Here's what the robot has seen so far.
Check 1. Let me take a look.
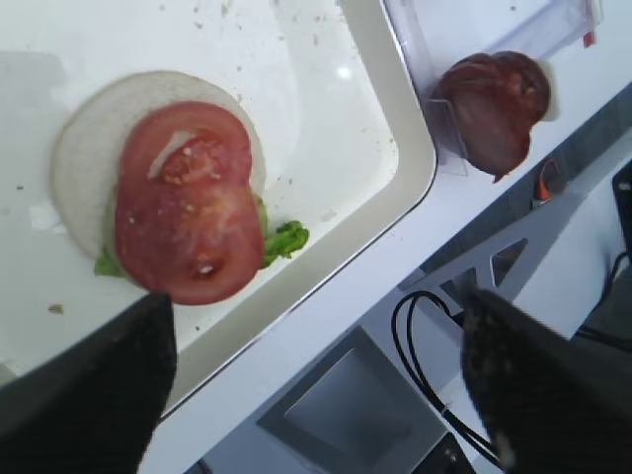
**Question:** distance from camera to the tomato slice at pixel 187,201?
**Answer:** 21.6 centimetres

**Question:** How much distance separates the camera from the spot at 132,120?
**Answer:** 21.0 centimetres

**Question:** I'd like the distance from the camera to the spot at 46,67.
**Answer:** 20.1 centimetres

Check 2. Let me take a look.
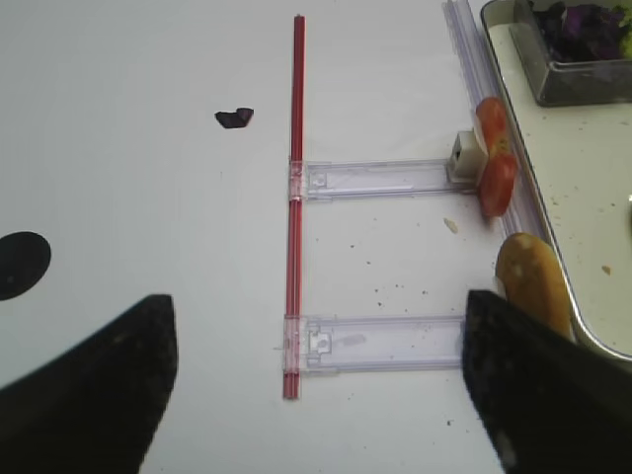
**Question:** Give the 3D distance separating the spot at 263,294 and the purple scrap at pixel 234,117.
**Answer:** 18.6 centimetres

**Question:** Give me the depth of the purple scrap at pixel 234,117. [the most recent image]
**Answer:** 45.7 centimetres

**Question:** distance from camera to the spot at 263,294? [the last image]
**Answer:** 35.6 centimetres

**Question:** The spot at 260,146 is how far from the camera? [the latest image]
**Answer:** 43.5 centimetres

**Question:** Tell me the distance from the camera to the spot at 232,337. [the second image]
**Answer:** 34.0 centimetres

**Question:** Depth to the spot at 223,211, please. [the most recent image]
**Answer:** 40.0 centimetres

